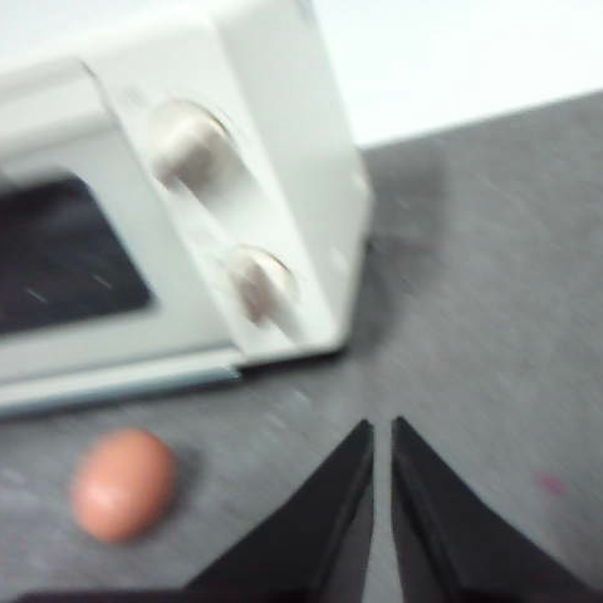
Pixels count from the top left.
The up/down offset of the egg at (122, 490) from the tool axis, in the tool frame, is 0.114 meters down.
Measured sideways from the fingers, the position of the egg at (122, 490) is 0.125 meters left.
